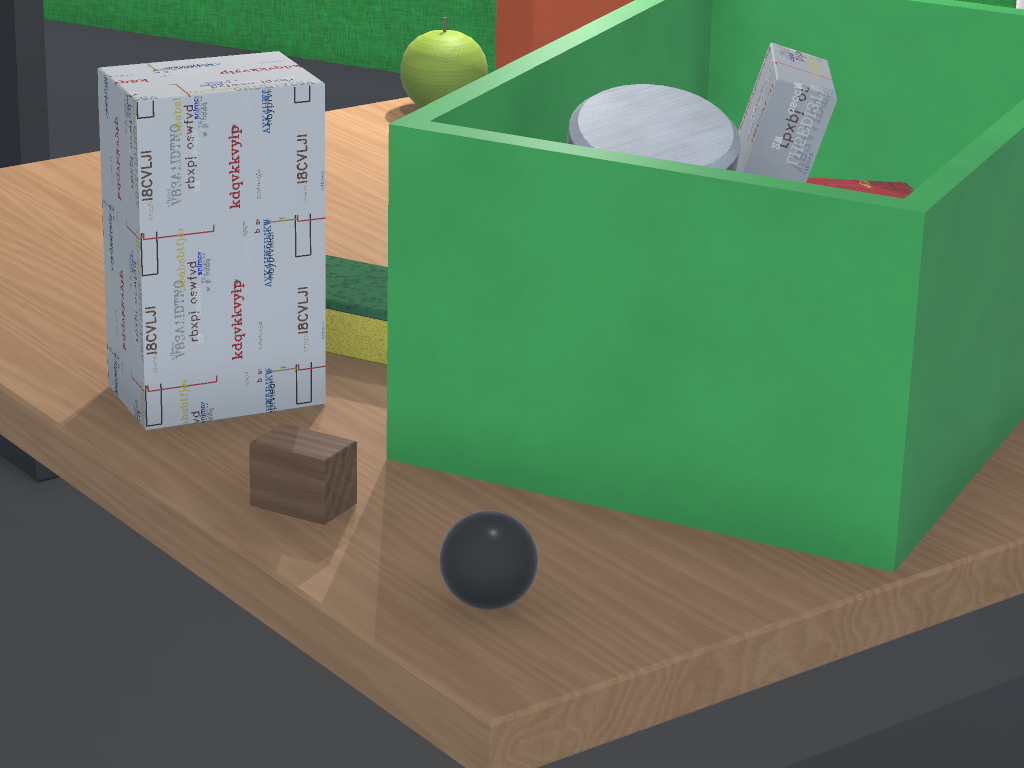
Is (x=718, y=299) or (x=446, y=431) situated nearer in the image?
(x=718, y=299)

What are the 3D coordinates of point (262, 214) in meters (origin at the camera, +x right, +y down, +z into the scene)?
(-0.123, -0.084, 1.304)

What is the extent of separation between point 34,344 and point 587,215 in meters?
0.373

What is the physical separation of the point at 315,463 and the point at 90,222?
0.461 meters

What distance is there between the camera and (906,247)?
1.135 m

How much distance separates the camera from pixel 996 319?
1.273 m

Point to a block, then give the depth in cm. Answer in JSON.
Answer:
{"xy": [303, 473], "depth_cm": 121.6}

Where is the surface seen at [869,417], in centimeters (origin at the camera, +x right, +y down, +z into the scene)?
(15.8, 1.5, 116.9)

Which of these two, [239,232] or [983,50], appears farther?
[983,50]

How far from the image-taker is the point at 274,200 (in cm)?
130.4

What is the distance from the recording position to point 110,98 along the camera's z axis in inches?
50.97

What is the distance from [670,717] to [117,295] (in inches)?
15.33

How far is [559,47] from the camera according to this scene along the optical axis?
1.368 m

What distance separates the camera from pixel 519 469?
126.1cm

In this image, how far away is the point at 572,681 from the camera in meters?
1.086

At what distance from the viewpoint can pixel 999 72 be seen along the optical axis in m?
1.474

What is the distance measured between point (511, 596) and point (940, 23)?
1.691 feet

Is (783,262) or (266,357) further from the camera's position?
(266,357)
